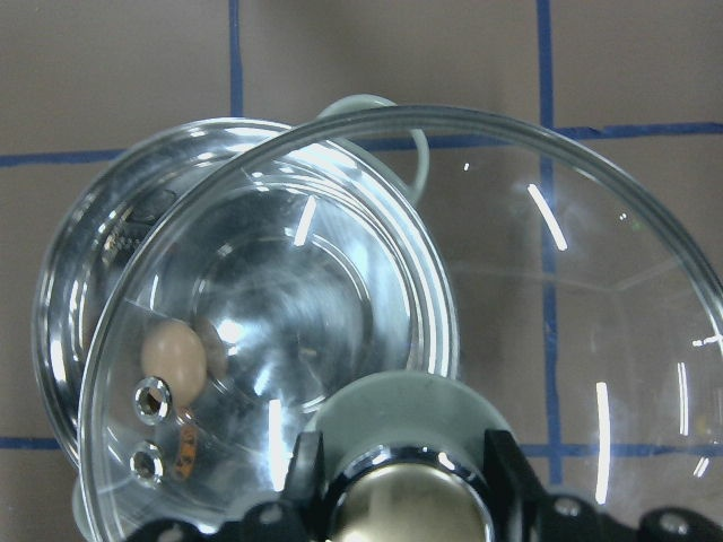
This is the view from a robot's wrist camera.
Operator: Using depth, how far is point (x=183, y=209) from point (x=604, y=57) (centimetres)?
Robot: Roughly 33.2 cm.
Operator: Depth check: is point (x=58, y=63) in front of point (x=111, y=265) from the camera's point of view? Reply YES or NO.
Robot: NO.
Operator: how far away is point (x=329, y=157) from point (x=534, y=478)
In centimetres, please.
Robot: Roughly 18.8 cm.
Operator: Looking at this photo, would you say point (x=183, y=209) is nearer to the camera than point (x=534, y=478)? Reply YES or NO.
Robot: NO.
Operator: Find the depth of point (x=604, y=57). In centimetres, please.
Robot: Roughly 38.9 cm.
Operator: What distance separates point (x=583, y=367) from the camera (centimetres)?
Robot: Roughly 39.4 cm.
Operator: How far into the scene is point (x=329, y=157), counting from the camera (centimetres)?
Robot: Roughly 26.7 cm.
